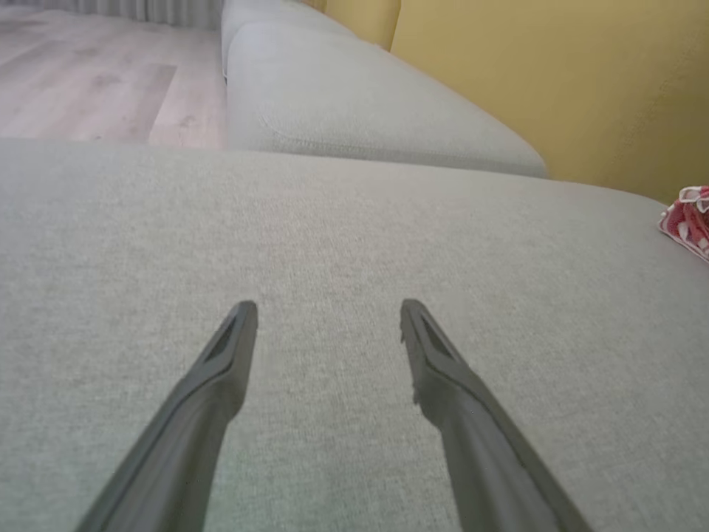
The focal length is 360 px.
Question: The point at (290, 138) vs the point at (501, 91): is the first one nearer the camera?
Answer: Yep.

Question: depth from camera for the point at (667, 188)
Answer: It's roughly 71.3 centimeters from the lens.

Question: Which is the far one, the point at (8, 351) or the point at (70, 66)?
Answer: The point at (70, 66) sits farther back.

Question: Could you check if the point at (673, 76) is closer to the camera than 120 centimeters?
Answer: Yep.

